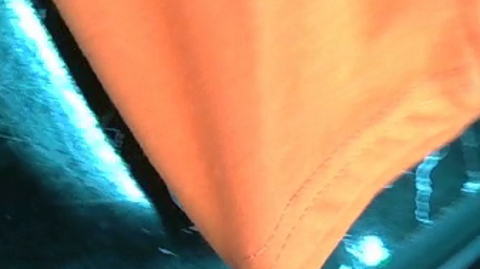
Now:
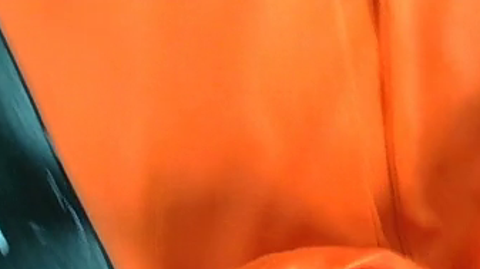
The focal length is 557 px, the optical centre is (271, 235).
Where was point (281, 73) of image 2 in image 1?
out of view
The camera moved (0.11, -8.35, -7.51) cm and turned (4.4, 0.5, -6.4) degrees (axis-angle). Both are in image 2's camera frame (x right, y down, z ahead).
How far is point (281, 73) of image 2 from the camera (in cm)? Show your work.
Same point in image 1: out of view, so can't triangulate
Depth by eye ≈ 19.3 cm
